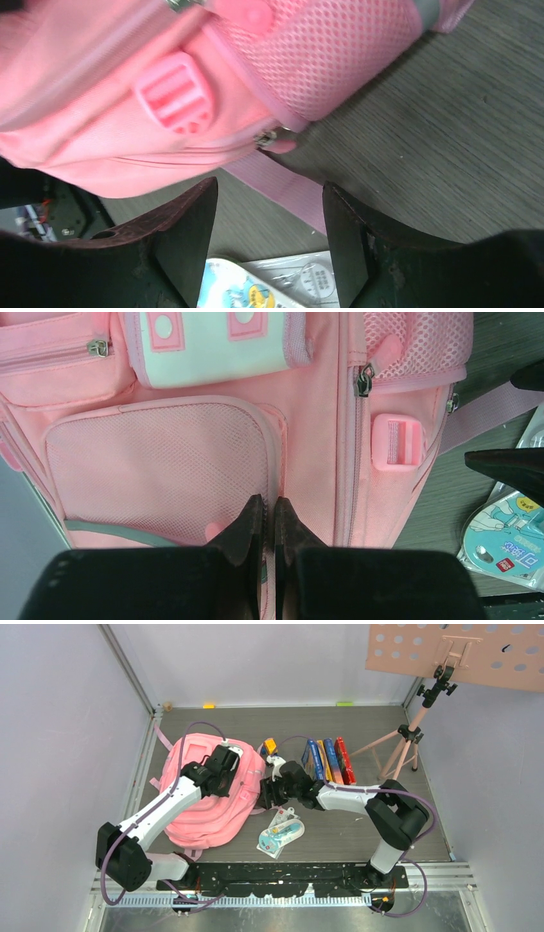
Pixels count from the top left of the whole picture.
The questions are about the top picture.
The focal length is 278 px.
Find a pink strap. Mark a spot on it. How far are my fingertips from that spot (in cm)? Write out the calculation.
Where the fingertips would meet: pixel (267, 185), depth ≈ 14.9 cm
Pink strap: pixel (282, 193), depth ≈ 20.6 cm
Forward = object depth - fingertip depth = 20.6 - 14.9 = 5.7 cm
Right of the fingertips ≈ 1.0 cm
Down from the fingertips ≈ 1.1 cm
Total distance = √(forward² + right² + down²) = √(5.7² + 1.0² + 1.1²) = 5.9 cm
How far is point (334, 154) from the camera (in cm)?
18.7
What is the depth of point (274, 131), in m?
0.16
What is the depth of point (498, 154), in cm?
14.6
